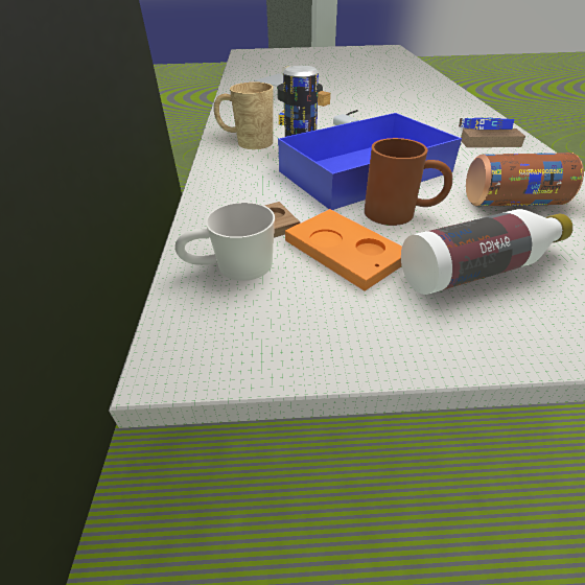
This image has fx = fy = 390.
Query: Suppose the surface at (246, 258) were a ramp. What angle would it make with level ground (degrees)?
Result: around 85 deg
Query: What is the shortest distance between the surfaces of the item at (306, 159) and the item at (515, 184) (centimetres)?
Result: around 6 cm
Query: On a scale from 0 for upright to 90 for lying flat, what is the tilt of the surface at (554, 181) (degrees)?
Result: around 22 deg
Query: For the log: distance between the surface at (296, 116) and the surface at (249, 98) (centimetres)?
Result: around 10 cm
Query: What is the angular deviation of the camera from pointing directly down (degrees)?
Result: around 49 deg
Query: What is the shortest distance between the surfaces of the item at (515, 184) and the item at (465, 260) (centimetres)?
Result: around 7 cm
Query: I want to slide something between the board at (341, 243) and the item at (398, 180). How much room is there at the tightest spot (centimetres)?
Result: around 4 cm
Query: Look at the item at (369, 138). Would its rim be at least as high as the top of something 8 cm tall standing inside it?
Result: nope
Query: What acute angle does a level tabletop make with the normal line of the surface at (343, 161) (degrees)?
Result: around 90 deg
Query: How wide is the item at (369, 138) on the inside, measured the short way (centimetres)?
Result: around 14 cm
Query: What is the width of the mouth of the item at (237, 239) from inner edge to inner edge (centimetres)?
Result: around 7 cm
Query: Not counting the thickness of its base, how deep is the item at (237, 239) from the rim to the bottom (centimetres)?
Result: around 5 cm
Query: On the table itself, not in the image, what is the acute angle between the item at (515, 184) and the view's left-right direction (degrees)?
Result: around 0 deg
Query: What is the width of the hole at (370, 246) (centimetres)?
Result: around 3 cm
